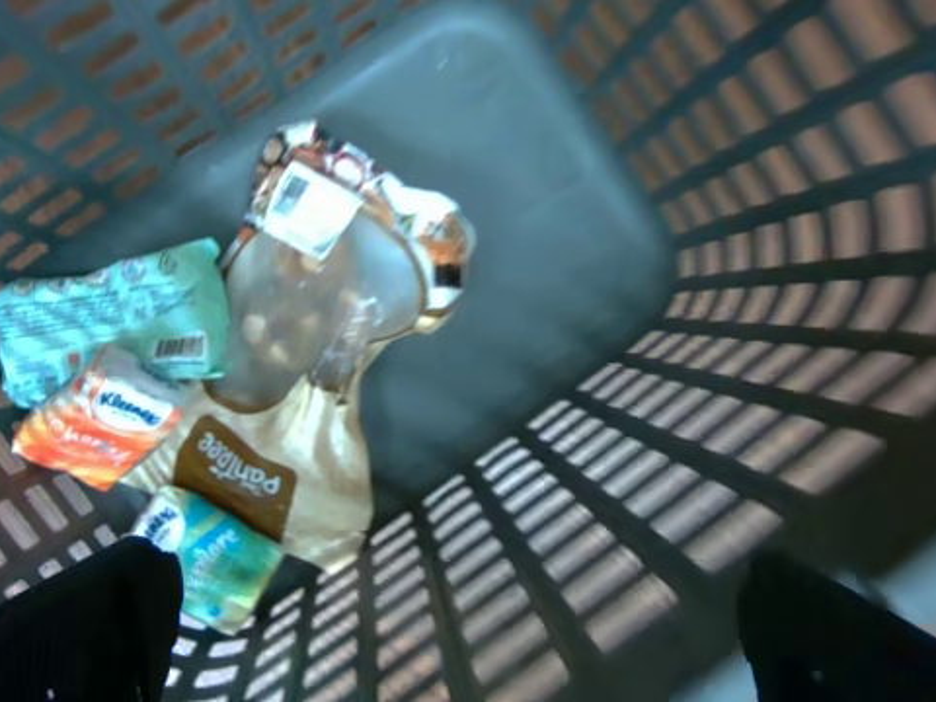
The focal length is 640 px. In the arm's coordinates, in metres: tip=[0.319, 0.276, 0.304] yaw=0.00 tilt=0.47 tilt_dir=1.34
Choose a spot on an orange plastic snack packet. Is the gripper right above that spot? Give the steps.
Orange plastic snack packet: pixel (110, 416)
Where the gripper would land: (397, 409)
Gap right in the picture ≈ -0.142 m
Gap up in the picture ≈ 0.002 m
Picture right, in the arm's axes = (cos(yaw), sin(yaw)) = (cos(0.00), sin(0.00)) = (1.000, 0.000)
Picture up, in the arm's axes = (-sin(yaw), cos(yaw)) = (0.000, 1.000)
Move = gap right * picture right + gap up * picture up = -0.142 * (1.000, 0.000) + 0.002 * (0.000, 1.000) = (-0.142, 0.002) m
Goal = tip + move = (0.319, 0.276) + (-0.142, 0.002) = (0.177, 0.278) m
Distance to move = sqrt((-0.142)^2 + 0.002^2) = 0.142 m
Lined up (within 0.02 m)? 0.142 >= 0.02, so no
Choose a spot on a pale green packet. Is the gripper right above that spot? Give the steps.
Pale green packet: pixel (149, 305)
Where the gripper would land: (397, 409)
Gap right in the picture ≈ -0.134 m
Gap up in the picture ≈ 0.058 m
Picture right, in the arm's axes = (cos(yaw), sin(yaw)) = (cos(0.00), sin(0.00)) = (1.000, 0.000)
Picture up, in the arm's axes = (-sin(yaw), cos(yaw)) = (0.000, 1.000)
Move = gap right * picture right + gap up * picture up = -0.134 * (1.000, 0.000) + 0.058 * (0.000, 1.000) = (-0.134, 0.058) m
Goal = tip + move = (0.319, 0.276) + (-0.134, 0.058) = (0.185, 0.334) m
Distance to move = sqrt((-0.134)^2 + 0.058^2) = 0.146 m
Lined up (within 0.02 m)? 0.146 >= 0.02, so no
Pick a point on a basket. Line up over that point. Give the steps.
Basket: pixel (743, 367)
Where the gripper would land: (397, 409)
Gap right in the picture ≈ 0.137 m
Gap up in the picture ≈ 0.029 m
Picture right, in the arm's axes = (cos(yaw), sin(yaw)) = (cos(0.00), sin(0.00)) = (1.000, 0.000)
Picture up, in the arm's axes = (-sin(yaw), cos(yaw)) = (0.000, 1.000)
Move = gap right * picture right + gap up * picture up = 0.137 * (1.000, 0.000) + 0.029 * (0.000, 1.000) = (0.137, 0.029) m
Goal = tip + move = (0.319, 0.276) + (0.137, 0.029) = (0.456, 0.305) m
Distance to move = sqrt(0.137^2 + 0.029^2) = 0.140 m
Already lined up (within 0.02 m)? 0.140 >= 0.02, so no
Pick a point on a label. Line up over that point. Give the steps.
Label: pixel (223, 470)
Where the gripper would land: (397, 409)
Gap right in the picture ≈ -0.093 m
Gap up in the picture ≈ -0.030 m
Picture right, in the arm's axes = (cos(yaw), sin(yaw)) = (cos(0.00), sin(0.00)) = (1.000, 0.000)
Picture up, in the arm's axes = (-sin(yaw), cos(yaw)) = (0.000, 1.000)
Move = gap right * picture right + gap up * picture up = -0.093 * (1.000, 0.000) + (-0.030) * (0.000, 1.000) = (-0.093, -0.030) m
Goal = tip + move = (0.319, 0.276) + (-0.093, -0.030) = (0.226, 0.246) m
Distance to move = sqrt((-0.093)^2 + (-0.030)^2) = 0.098 m
Already lined up (within 0.02 m)? 0.098 >= 0.02, so no
